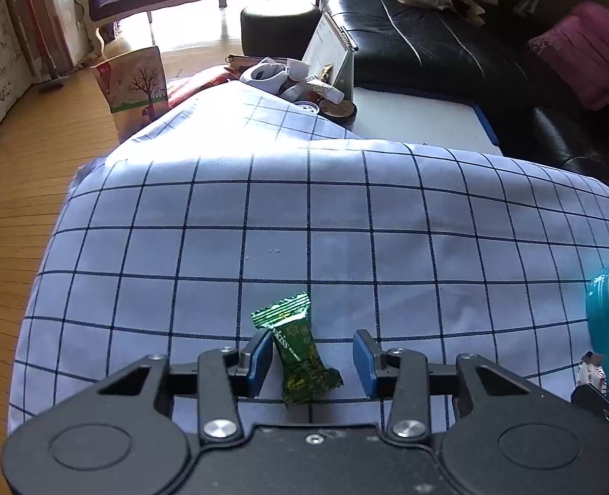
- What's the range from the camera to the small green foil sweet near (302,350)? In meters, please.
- 0.143 m.
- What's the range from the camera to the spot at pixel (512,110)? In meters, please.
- 0.873 m.
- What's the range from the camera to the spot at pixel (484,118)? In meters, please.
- 0.826 m.
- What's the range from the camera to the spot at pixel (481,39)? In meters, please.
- 1.012 m.
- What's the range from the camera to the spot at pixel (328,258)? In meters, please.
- 0.201 m.
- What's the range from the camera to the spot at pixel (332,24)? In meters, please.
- 0.590 m.
